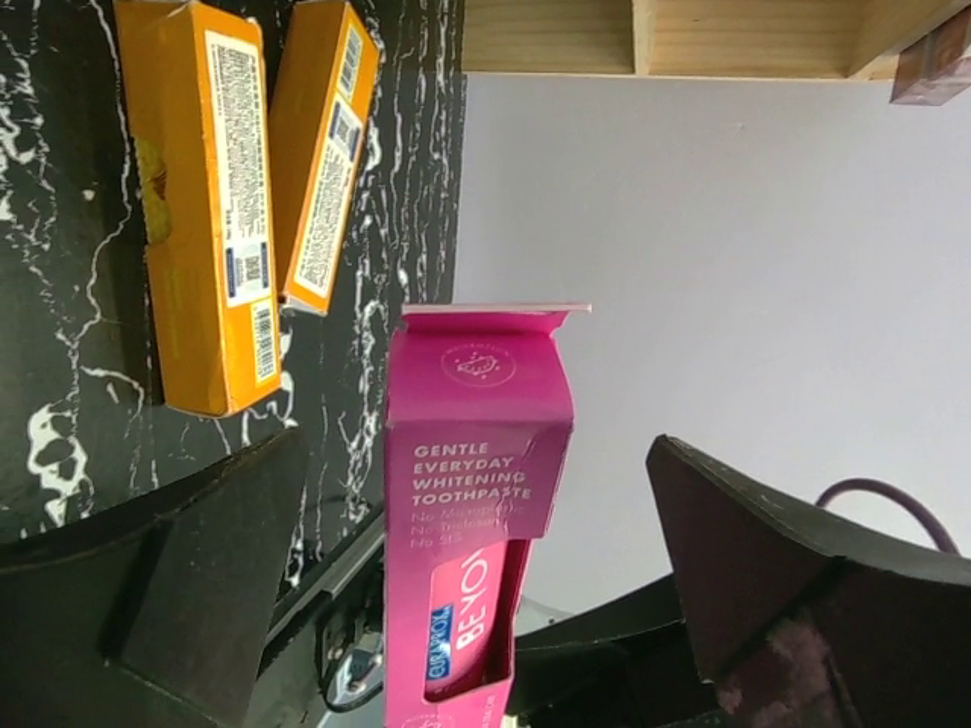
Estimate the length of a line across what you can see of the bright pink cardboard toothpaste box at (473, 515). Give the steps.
True span ≈ 3.5 cm
Opposite edges: (386, 511), (548, 519)
Apparent span = √((548 − 386)² + (519 − 511)²) = 162 px
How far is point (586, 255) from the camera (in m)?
0.775
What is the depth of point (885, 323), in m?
0.713
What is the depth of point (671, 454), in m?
0.133
